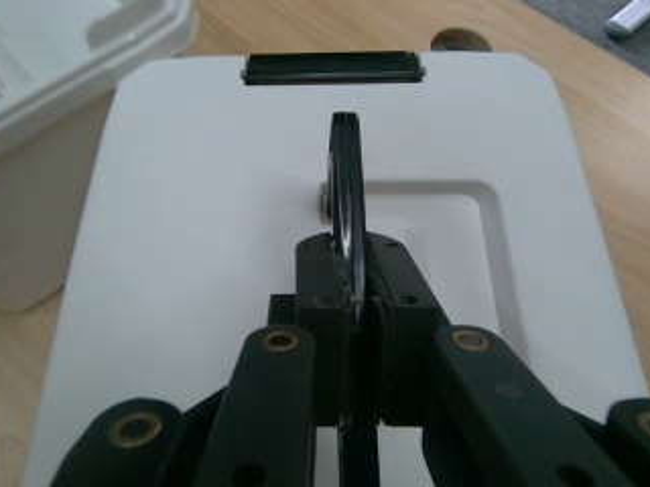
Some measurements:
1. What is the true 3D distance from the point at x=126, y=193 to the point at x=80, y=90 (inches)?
3.1
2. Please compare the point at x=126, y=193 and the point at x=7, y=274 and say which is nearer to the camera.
point at x=126, y=193
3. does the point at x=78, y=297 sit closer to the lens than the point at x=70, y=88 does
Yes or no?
Yes.
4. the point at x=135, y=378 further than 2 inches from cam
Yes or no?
Yes.
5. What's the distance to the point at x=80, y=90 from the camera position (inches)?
6.9
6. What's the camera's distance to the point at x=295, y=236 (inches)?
4.7
